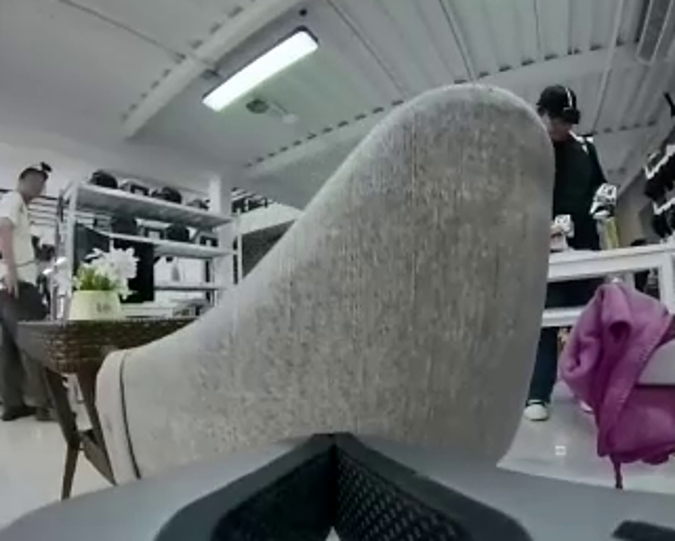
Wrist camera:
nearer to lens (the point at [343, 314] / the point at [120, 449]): the point at [343, 314]
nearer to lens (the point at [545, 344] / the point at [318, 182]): the point at [545, 344]
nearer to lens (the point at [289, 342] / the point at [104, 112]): the point at [289, 342]
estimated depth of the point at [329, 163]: 15.5 feet
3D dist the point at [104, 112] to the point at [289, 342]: 13.6 feet
